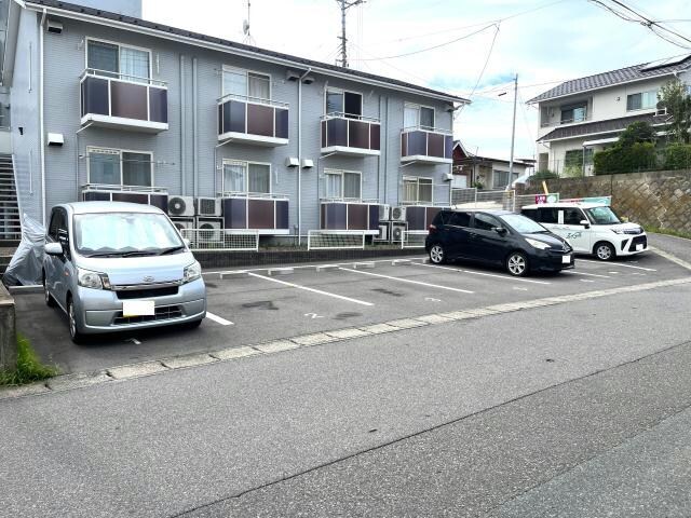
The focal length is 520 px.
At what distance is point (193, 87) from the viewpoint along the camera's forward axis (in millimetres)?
14680

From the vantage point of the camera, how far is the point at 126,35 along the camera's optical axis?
44.2 ft

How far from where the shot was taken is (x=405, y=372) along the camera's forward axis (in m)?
4.99

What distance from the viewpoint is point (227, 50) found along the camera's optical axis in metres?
14.6

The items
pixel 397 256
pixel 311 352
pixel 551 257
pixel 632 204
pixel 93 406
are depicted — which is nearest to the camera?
pixel 93 406

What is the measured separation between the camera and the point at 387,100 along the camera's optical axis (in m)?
18.9

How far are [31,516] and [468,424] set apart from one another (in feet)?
8.91

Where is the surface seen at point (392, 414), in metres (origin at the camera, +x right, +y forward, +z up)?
(0.36, 3.94, -1.18)

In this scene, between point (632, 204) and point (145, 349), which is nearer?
point (145, 349)

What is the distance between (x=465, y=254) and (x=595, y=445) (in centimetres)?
999

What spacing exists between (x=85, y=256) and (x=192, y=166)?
893 cm

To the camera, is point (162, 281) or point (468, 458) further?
point (162, 281)

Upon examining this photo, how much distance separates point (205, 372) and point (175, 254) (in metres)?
2.19

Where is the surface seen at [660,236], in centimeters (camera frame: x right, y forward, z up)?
(1114, 1839, 78)

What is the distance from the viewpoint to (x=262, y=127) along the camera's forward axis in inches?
590

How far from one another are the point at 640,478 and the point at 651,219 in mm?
21034

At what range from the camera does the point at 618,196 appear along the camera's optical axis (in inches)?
879

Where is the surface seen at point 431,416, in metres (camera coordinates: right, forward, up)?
(0.65, 3.91, -1.18)

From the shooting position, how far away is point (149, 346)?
5.95 m

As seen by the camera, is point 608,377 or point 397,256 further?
point 397,256

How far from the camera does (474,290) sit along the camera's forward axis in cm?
993

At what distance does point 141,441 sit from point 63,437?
579 mm

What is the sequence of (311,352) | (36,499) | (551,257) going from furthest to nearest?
(551,257) → (311,352) → (36,499)
